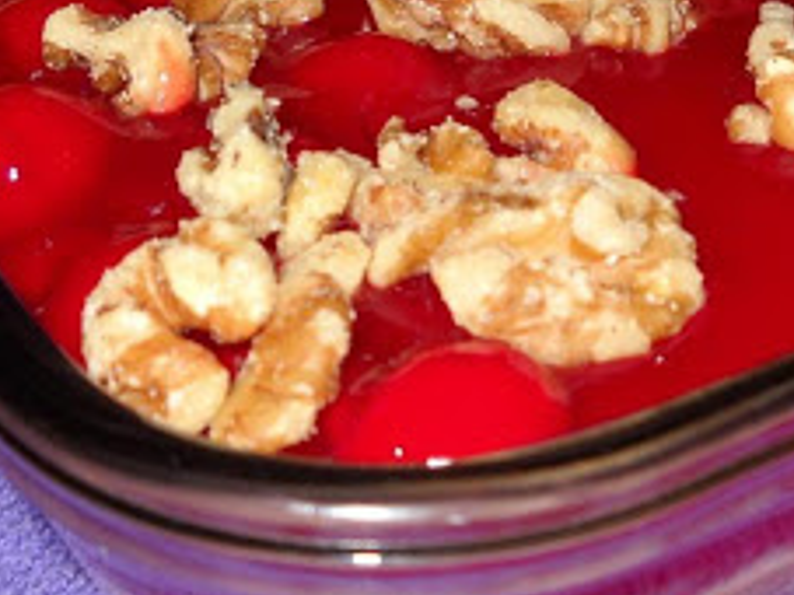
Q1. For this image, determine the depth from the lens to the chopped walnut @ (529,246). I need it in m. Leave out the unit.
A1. 0.231

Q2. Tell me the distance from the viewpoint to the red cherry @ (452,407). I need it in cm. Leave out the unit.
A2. 21.6

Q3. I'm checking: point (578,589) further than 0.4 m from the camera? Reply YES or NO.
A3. NO

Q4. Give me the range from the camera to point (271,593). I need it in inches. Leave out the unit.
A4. 8.0

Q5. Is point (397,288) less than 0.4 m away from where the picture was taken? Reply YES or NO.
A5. YES

